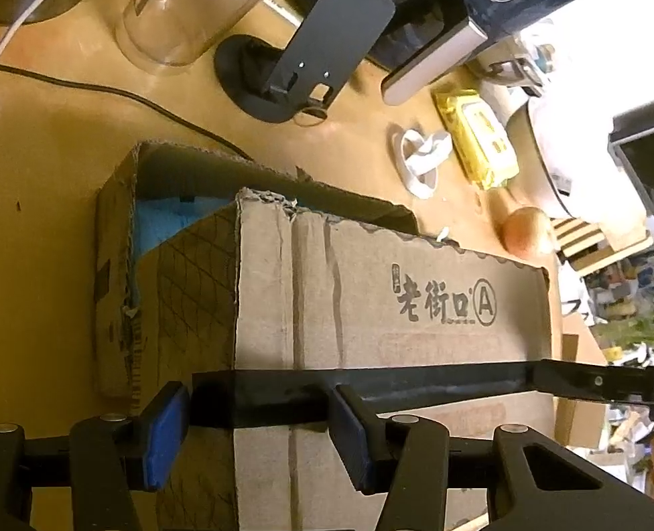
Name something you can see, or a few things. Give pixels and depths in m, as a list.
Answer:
- brown cardboard box (382, 298): 0.179 m
- black phone stand (308, 57): 0.354 m

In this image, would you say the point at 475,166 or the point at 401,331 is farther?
the point at 475,166

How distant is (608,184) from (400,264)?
615 millimetres

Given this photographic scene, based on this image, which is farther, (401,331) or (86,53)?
(86,53)

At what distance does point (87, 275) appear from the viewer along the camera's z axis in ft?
0.902

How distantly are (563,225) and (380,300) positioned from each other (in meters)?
1.000

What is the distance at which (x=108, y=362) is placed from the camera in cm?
23.1

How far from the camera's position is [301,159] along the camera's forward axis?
42.9 cm

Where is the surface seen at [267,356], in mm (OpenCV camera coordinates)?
(-17, 27, 143)

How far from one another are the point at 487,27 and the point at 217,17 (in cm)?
29.3

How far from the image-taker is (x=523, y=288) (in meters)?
0.274

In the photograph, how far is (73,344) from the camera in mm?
259

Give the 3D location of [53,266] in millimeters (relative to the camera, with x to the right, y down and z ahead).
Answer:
(-159, 0, 261)

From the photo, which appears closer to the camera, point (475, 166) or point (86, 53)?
point (86, 53)

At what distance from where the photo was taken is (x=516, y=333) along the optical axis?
257 mm

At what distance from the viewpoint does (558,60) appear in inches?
24.27

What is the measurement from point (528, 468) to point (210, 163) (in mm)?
244

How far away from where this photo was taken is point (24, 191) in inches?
10.12
